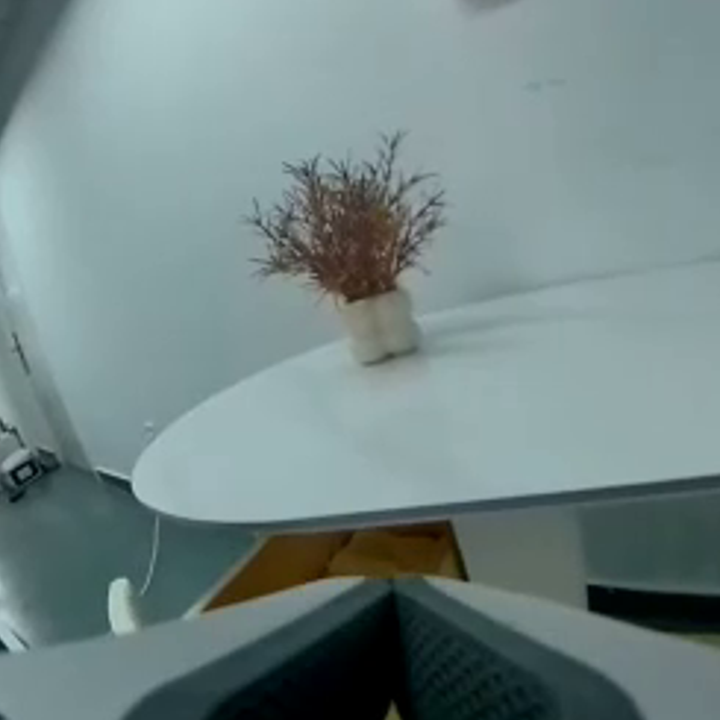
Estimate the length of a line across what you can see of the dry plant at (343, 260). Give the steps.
True span ~ 20.4 cm
Edge pixels: (284, 278), (438, 232)
Span in the image = sqrt((438 - 284)**2 + (278 - 232)**2) = 161 px
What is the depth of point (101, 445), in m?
2.41
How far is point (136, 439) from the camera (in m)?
2.00
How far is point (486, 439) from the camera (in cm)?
28.6
